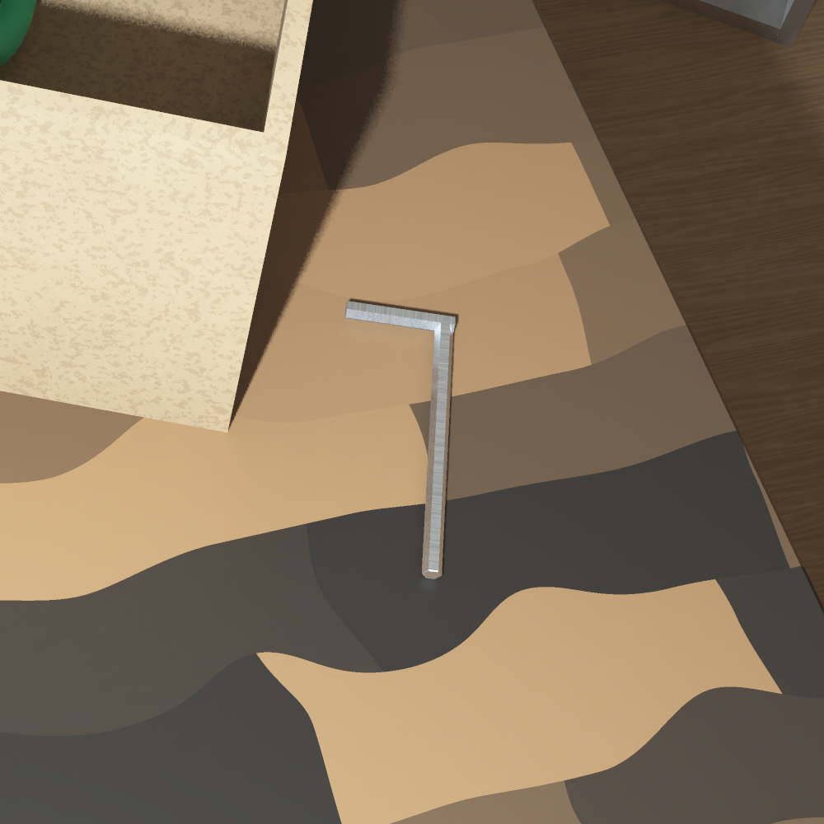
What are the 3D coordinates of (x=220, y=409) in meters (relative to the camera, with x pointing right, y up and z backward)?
(-0.051, 0.001, -0.563)

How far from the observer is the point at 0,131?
1.560 feet

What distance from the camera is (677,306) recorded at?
0.625 m

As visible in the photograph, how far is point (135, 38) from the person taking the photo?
636mm

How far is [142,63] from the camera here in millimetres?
632

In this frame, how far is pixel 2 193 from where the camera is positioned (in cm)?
49.4

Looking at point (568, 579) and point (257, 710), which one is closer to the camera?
point (257, 710)

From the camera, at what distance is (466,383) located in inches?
23.45

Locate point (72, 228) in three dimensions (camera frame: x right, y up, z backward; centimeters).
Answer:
(-8.1, 4.4, -50.3)

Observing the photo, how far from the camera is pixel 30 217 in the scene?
1.644ft

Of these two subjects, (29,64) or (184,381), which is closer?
(184,381)

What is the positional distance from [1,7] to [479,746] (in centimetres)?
26.1

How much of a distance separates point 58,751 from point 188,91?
21.2 cm

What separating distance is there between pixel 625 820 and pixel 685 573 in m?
0.075

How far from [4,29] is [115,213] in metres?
0.142

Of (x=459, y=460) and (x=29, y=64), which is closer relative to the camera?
(x=459, y=460)

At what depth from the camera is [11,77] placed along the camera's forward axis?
0.620 m

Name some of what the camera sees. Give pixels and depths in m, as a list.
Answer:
- hex key (437, 416): 0.582 m
